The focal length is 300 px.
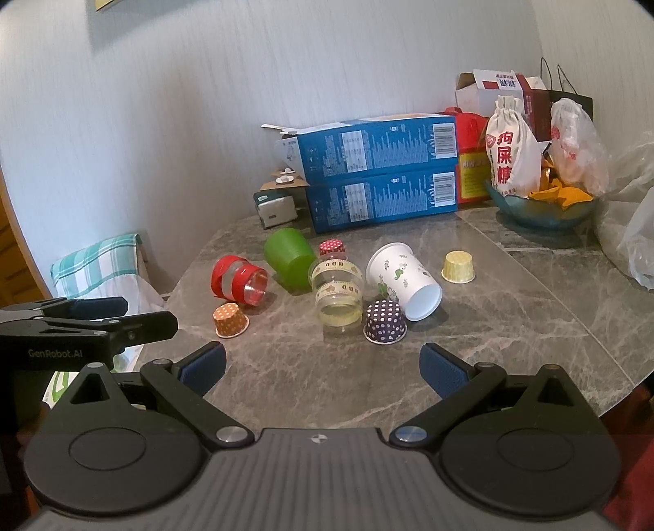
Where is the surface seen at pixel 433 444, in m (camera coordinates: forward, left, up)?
(0.054, -0.024, -0.036)

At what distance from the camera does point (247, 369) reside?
319mm

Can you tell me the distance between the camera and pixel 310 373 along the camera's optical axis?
0.30 meters

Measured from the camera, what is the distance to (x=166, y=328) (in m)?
0.17

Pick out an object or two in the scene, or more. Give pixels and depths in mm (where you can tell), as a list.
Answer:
- teal bowl (539, 210): 394 mm
- green cup (289, 257): 423 mm
- white printed paper cup (402, 279): 321 mm
- red-banded clear cup (239, 280)

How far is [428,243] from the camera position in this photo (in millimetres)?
488

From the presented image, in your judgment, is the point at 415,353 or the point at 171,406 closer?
the point at 171,406

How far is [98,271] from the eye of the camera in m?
0.76

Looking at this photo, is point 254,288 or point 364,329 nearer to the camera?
point 364,329

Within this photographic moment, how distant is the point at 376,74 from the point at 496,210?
45.9 centimetres

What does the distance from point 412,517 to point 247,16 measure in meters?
0.90

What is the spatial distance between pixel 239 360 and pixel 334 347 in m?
0.11

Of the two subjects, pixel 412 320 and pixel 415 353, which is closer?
pixel 415 353

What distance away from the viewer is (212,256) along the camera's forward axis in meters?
0.63

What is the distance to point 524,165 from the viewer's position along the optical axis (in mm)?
410

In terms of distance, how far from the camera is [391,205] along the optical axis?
578 mm

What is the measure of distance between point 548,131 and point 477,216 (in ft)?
1.49

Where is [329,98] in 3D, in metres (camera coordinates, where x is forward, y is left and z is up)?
(0.697, -0.019, 0.445)
